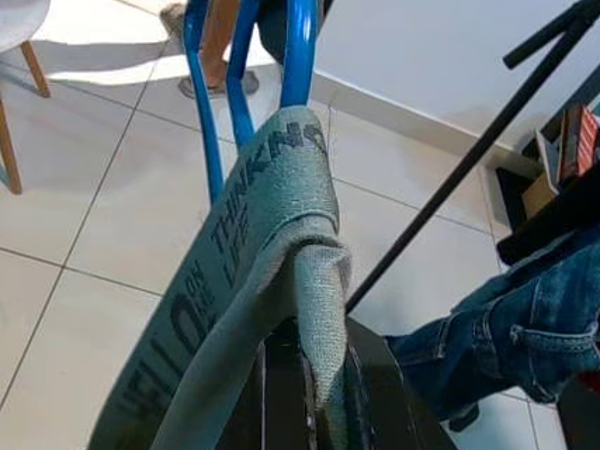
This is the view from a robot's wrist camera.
Say whether the spot at [187, 321] is located less than 7 centimeters from the camera that shot this. Return a boolean.
Answer:
false
Estimate the distance from the camera to the spot at [4, 407]. A rough figure will do.
Answer:
94 centimeters
From where the camera is, is the spot at [305, 198] the more distant one compared to the spot at [575, 18]? Return a boolean.
Answer:
false
Can you tell if the spot at [217, 342] is more than 30 centimeters away from the camera? Return a boolean.
Answer:
false
Is it the case that the spot at [240, 201] lies farther from the camera than the spot at [527, 373]? Return a boolean.
Answer:
false
Distance from the spot at [305, 198] to the spot at [575, 18]? A rough figure will do.
Answer:
65 centimeters
